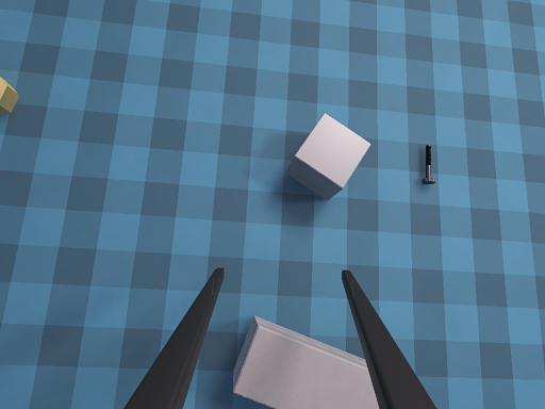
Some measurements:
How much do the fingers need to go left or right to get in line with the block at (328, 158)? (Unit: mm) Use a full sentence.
Compared with the fingertips, the block at (328, 158) sits off to the side by 30 millimeters right.

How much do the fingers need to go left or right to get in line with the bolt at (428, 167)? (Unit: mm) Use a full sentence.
Compared with the fingertips, the bolt at (428, 167) sits off to the side by 115 millimeters right.

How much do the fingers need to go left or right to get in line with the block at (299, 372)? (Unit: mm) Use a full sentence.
Compared with the fingertips, the block at (299, 372) sits off to the side by 10 millimeters right.

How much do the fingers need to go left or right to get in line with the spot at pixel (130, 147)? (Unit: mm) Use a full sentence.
Compared with the fingertips, the spot at pixel (130, 147) sits off to the side by 114 millimeters left.

